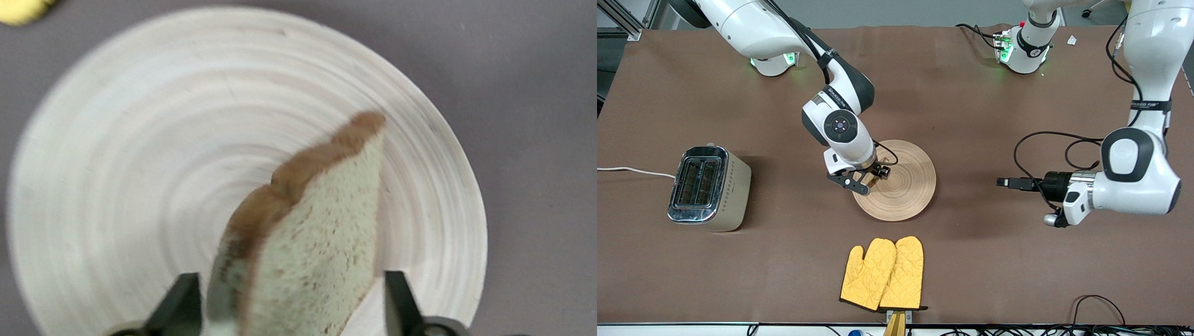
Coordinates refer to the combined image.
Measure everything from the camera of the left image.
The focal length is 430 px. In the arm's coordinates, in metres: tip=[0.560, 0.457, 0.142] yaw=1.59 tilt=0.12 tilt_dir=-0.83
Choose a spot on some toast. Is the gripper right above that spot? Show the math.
Toast: at (301, 264)
Where the gripper would land: (292, 288)
Offset right in the image ≈ 0.004 m
Offset up in the image ≈ 0.012 m
Image right, in the arm's axes = (cos(yaw), sin(yaw)) = (cos(1.59), sin(1.59)) = (-0.019, 1.000)
Image up, in the arm's axes = (-sin(yaw), cos(yaw)) = (-1.000, -0.019)
Move = offset right * image right + offset up * image up = 0.004 * (-0.019, 1.000) + 0.012 * (-1.000, -0.019) = (-0.012, 0.004) m
New position = tip + move = (0.560, 0.457) + (-0.012, 0.004) = (0.548, 0.461) m
Distance to move = sqrt((-0.012)^2 + 0.004^2) = 0.013 m
Lined up (within 0.02 m)? 0.013 < 0.02, so yes
